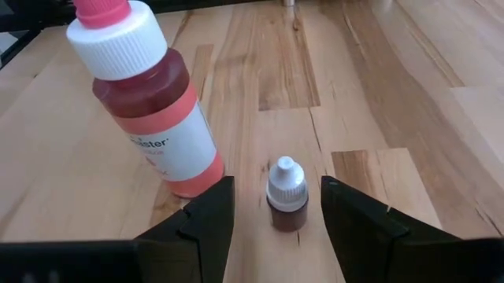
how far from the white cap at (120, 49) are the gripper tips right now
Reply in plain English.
Something like 7.7 centimetres.
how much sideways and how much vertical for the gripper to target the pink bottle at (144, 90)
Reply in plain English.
Move the gripper 4.8 centimetres left and 4.2 centimetres up.
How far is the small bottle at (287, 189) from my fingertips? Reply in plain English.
I'd put it at 1.2 centimetres.
